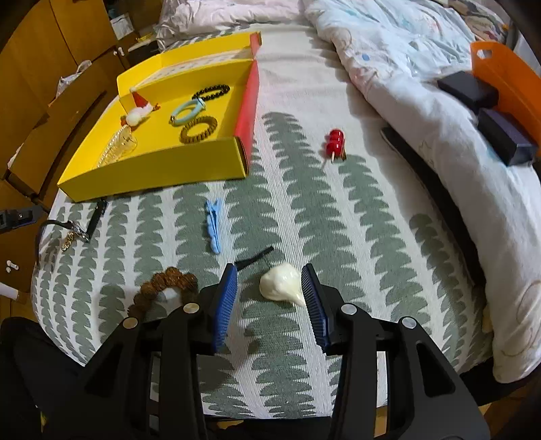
I'd like to know the distance between the surface at <169, 309> and the red-bead hairpin located at <335, 144>. I need it in mm. 254 mm
In this picture, how far from the camera is the blue clip located at <213, 225>, in mm? 200 mm
Tell me how far into the scene the surface at <272, 335> sits, measured from the camera. I need it in mm. 160 mm
Report the depth value at the white duvet located at <423, 102>. I need it in mm. 183 mm
Checking: how far is the white duvet located at <423, 102> from the blue clip located at <213, 225>, in mm? 299 mm
How far into the scene is the surface at <333, 375>, counting from the camera, in mm? 138 mm
Is it more than 500 mm from the camera to the red-bead hairpin located at <335, 144>? no
The surface at <190, 177> and the surface at <242, 95>: how much farther off is the second one, in mm? 101 mm
